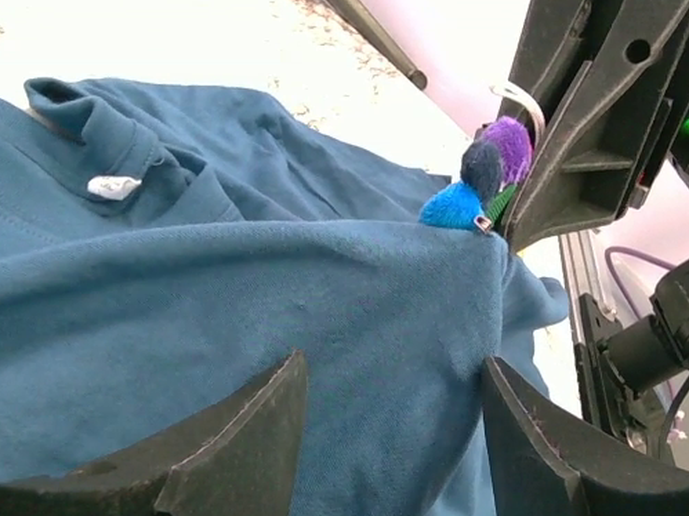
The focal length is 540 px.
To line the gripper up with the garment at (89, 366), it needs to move 9.8 centimetres to the left.
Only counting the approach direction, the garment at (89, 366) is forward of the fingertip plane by 1.2 centimetres.
